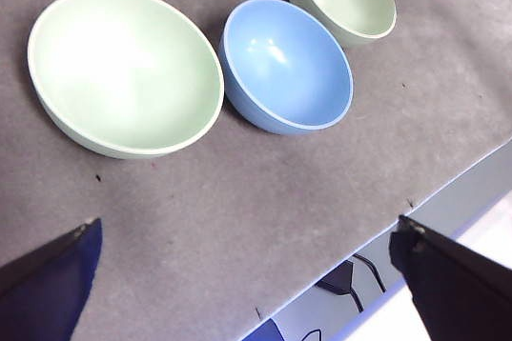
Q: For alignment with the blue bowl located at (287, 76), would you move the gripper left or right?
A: right
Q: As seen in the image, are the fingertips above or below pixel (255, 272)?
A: above
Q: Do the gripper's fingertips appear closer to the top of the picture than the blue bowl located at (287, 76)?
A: no
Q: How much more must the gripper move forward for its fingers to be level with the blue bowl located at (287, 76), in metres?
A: 0.323 metres
